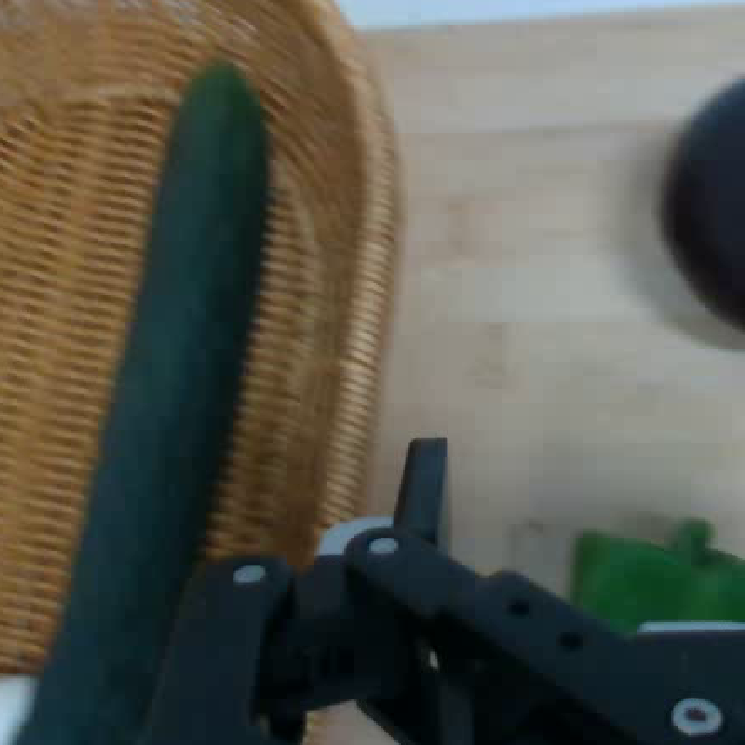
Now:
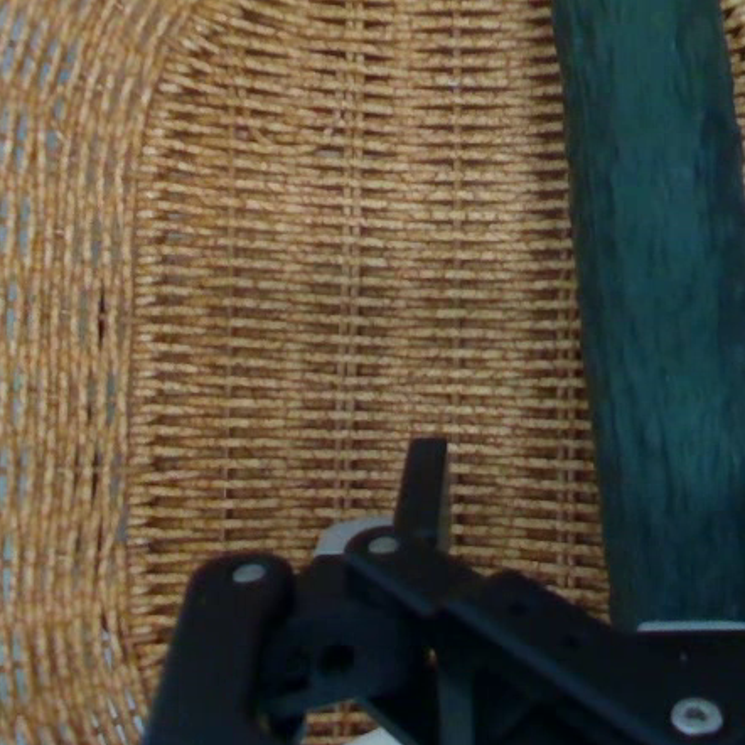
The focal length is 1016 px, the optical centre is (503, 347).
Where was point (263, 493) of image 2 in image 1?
out of view
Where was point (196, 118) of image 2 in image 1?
out of view
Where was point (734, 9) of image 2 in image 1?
[295, 223]
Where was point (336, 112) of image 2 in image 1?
[17, 247]
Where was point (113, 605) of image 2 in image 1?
out of view
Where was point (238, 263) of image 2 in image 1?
out of view
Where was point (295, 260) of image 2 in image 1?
out of view
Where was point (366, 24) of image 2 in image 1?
[55, 192]
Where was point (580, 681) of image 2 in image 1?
on the gripper
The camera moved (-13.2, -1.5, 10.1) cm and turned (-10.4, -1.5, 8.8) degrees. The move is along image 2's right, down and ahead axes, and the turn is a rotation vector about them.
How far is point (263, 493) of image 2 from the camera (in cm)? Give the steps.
Match in image 1: out of view, so can't triangulate
Depth ≈ 26.4 cm
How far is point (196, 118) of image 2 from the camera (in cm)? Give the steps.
Match in image 1: out of view, so can't triangulate
Depth ≈ 27.1 cm
